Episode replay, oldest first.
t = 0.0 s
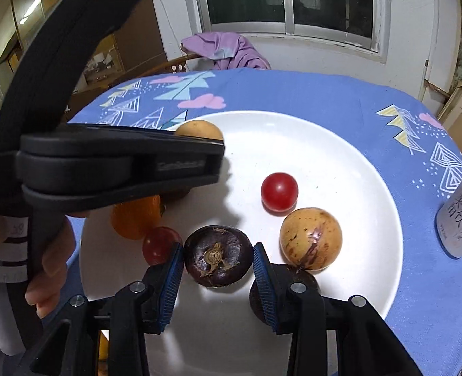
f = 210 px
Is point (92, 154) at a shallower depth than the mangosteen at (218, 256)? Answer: yes
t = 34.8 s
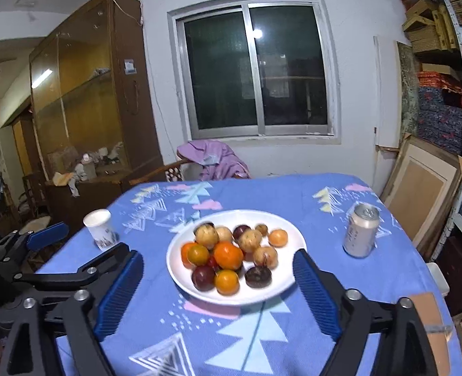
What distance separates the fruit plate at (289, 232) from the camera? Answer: 16.2 inches from the camera.
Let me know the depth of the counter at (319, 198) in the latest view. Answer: That's 22.1 inches.
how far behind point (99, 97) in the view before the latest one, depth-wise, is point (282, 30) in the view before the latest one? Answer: Around 20.2 inches, I think.
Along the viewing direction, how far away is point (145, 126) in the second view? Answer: 55.7 inches.
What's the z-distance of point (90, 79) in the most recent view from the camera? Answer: Roughly 41.9 inches.
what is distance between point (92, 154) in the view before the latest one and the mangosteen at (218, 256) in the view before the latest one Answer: It's about 3.6 inches.
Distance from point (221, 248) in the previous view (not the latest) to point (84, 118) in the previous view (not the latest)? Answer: About 18.9 inches apart.
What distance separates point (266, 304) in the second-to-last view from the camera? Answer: About 3.2 inches.
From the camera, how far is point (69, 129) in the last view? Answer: I'd say 50.6 inches.
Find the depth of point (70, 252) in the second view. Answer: Somewhere near 16.1 inches.
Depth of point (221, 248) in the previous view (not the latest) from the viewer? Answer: About 4.7 inches from the camera.
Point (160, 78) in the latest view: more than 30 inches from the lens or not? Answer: yes
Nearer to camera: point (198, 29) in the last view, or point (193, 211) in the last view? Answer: Point (193, 211) in the last view, it seems.
